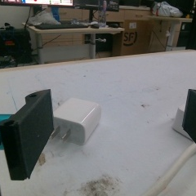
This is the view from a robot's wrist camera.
1. What is the direct line distance between the charger at (78, 120) and point (192, 172) (centimetres)? Tell me briefly.
About 11.8 centimetres.
2. From where this photo was taken, how far away is point (192, 172) (centimetres)? Tell me briefly.
Somewhere near 15.9 centimetres.
3. Taking depth into account, what's the distance between point (18, 28) and point (135, 28) (centimetres)? Tell me briefly.
Estimated: 184.6 centimetres.
4. What's the distance from my viewpoint to point (135, 28) (centimetres)? Tell me briefly.
It's about 292.8 centimetres away.
5. What's the distance from my viewpoint to the charger at (78, 120) (centimetres)? Tell me briefly.
I'd estimate 17.9 centimetres.
6. What distance is point (122, 160) from the camera at (centimetres)? Tell me briefly.
Looks like 16.9 centimetres.
